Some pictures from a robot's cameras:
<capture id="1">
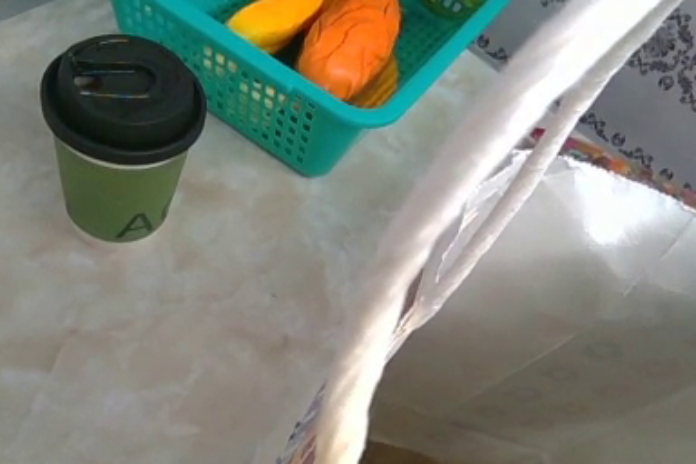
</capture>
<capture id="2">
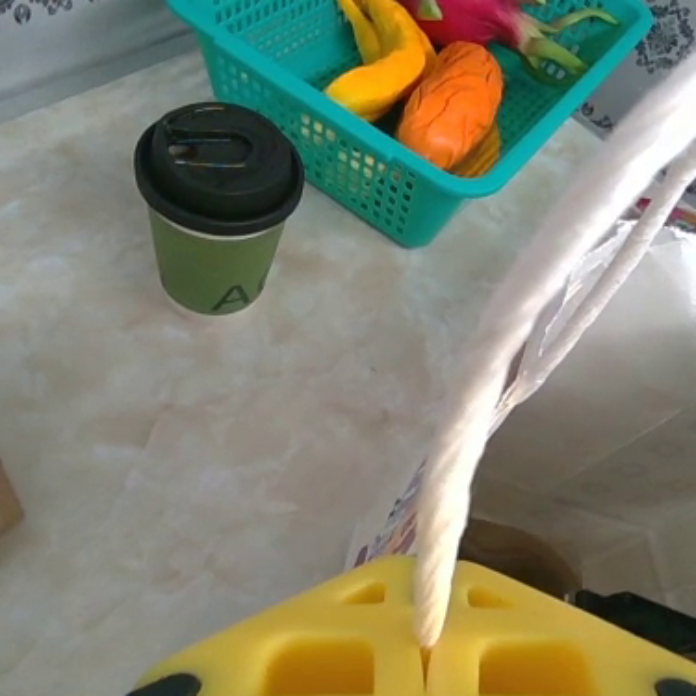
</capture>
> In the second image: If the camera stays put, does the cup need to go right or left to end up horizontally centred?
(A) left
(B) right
B
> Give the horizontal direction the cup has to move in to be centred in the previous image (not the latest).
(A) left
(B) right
B
